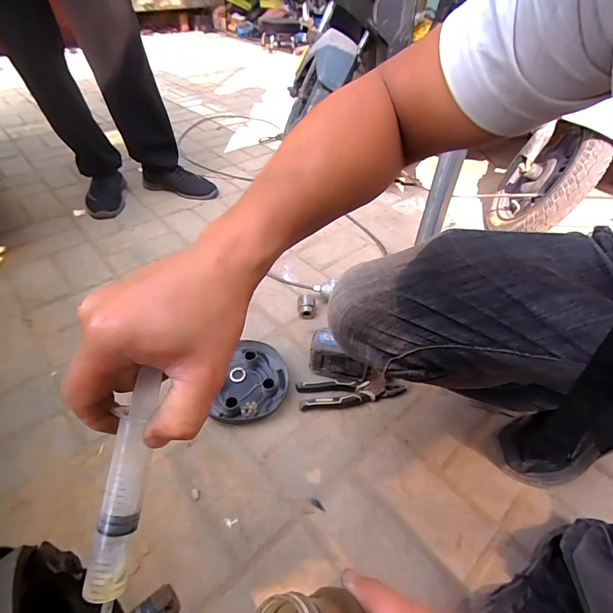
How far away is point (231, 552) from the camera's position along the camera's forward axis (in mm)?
473

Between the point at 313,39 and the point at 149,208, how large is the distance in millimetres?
747

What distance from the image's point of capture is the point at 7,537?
18.65 inches

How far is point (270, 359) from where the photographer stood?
680 millimetres

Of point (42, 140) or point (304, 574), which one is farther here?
point (42, 140)

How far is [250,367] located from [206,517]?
0.252 m

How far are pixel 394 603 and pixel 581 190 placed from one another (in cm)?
86.9

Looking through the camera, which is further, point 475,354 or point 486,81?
point 475,354

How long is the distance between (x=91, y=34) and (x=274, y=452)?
989mm

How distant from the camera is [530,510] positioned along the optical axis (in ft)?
1.698

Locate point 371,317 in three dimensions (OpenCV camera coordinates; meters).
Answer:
(0.074, 0.013, 0.406)

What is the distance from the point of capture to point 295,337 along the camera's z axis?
0.741 m

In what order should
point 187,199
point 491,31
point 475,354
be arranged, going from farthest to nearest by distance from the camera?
1. point 187,199
2. point 475,354
3. point 491,31

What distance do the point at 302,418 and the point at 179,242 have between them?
61.5 cm

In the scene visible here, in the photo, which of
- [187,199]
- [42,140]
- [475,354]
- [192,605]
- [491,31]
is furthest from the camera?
[42,140]

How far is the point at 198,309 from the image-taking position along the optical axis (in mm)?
190

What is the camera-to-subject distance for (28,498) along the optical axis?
50.8 centimetres

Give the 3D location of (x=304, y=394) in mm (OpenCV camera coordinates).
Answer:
(-3, 158, 641)

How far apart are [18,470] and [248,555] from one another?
1.218ft

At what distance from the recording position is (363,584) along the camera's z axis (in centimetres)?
26.5

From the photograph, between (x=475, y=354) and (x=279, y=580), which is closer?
(x=475, y=354)

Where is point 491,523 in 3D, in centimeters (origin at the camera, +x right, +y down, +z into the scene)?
(26.1, 30.6, 50.4)

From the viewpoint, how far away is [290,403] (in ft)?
2.081
